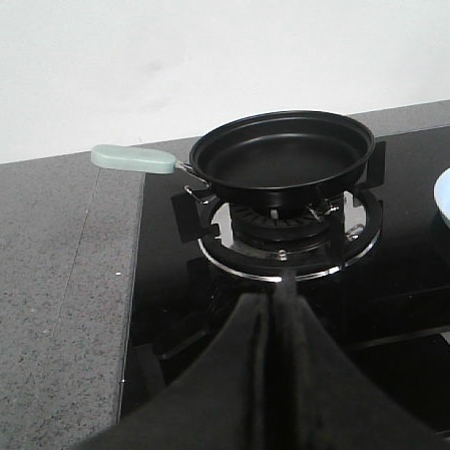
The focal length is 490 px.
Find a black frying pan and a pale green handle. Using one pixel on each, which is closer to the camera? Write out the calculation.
Black frying pan: pixel (282, 159), depth: about 48.4 cm
Pale green handle: pixel (137, 159), depth: about 38.0 cm
Depths: 38.0 < 48.4
Closer: pale green handle
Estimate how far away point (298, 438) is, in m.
0.07
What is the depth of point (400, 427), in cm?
6.6
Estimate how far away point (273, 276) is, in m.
0.41
